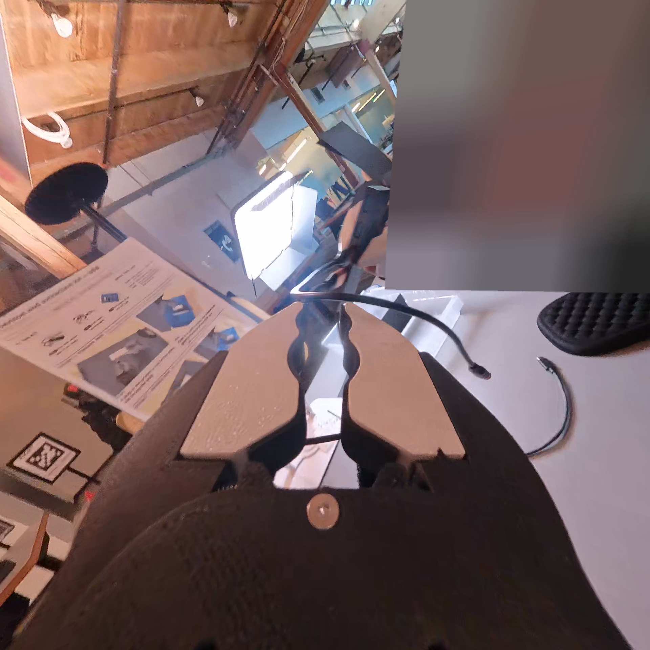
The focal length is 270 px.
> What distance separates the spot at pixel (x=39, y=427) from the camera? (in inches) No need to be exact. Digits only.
181
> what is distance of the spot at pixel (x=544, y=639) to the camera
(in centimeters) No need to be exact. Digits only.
4
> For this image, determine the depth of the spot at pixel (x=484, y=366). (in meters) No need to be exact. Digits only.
0.48
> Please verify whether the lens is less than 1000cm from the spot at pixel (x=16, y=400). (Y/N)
Y.
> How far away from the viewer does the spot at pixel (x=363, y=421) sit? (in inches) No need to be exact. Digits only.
3
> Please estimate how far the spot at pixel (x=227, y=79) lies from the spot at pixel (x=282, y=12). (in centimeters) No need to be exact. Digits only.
128
